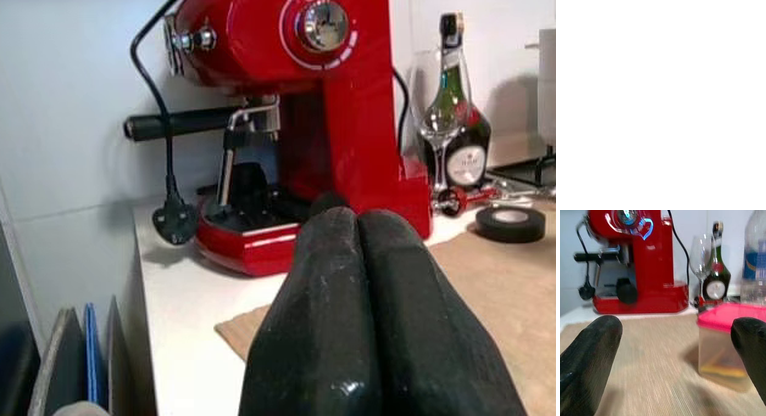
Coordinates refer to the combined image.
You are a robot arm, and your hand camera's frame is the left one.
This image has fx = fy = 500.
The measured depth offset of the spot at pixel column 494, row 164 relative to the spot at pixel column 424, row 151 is 15 cm.
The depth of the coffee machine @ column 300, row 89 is 49 cm.
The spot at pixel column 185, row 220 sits 53 cm from the camera.
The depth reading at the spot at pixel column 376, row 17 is 47 cm.
